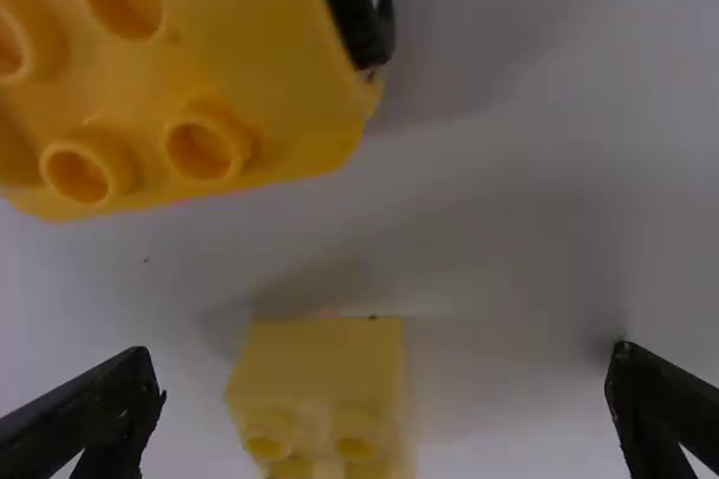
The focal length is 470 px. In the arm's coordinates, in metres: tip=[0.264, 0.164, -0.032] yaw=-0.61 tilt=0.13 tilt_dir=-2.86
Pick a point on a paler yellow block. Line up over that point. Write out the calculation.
Paler yellow block: at (315, 395)
Going straight down, the gripper lands at: (382, 370)
Offset right in the image ≈ -0.011 m
Offset up in the image ≈ 0.008 m, ignoring height (the point only appears below the landing spot because of the viewpoint)
Image right, in the arm's axes = (cos(yaw), sin(yaw)) = (cos(-0.61), sin(-0.61)) = (0.820, -0.573)
Image up, in the arm's axes = (-sin(yaw), cos(yaw)) = (0.573, 0.820)
Move = offset right * image right + offset up * image up = -0.011 * (0.820, -0.573) + 0.008 * (0.573, 0.820) = (-0.004, 0.013) m
Target = tip + move = (0.264, 0.164) + (-0.004, 0.013) = (0.260, 0.177) m
Length of the move = sqrt((-0.004)^2 + 0.013^2) = 0.014 m
Lined up already (within 0.02 m)? 0.014 < 0.02, so yes
